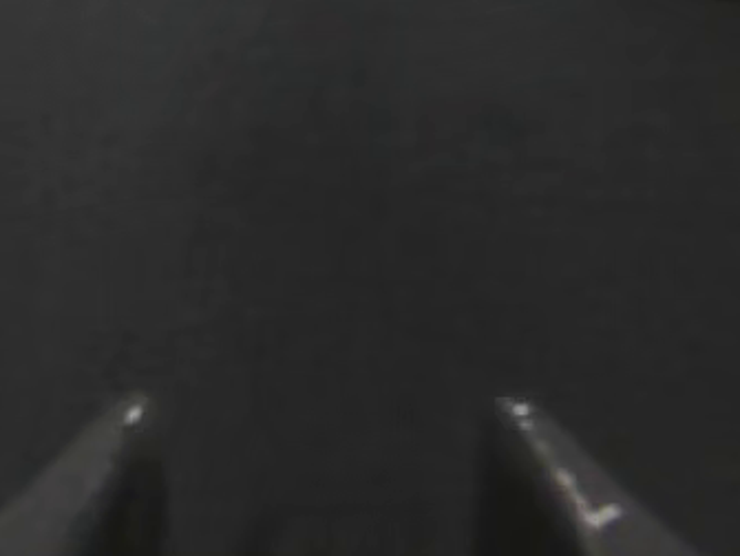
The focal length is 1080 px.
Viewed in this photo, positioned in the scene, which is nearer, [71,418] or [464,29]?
[71,418]

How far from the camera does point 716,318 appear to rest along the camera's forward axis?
1.118 feet

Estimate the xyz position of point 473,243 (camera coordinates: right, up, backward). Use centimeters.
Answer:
(3.4, 1.1, -35.7)

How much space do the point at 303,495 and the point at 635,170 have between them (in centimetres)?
16.4

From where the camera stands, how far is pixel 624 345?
33.4 centimetres

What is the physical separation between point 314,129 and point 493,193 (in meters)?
0.07

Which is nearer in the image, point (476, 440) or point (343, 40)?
point (476, 440)

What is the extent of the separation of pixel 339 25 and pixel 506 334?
15.7cm

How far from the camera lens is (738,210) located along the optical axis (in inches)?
14.48

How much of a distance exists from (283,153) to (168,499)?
0.13m

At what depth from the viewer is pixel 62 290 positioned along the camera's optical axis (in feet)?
1.13

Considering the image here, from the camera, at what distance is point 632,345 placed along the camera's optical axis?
334 mm

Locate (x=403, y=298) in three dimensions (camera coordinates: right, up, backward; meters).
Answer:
(0.010, -0.006, -0.343)

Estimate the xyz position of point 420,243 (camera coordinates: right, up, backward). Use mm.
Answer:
(17, 11, -357)

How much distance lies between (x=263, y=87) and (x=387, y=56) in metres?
0.05

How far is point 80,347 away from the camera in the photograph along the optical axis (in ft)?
1.08

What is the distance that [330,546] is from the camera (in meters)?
0.29

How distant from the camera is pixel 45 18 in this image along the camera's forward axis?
0.43m

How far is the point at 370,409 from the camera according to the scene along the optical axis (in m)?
0.32
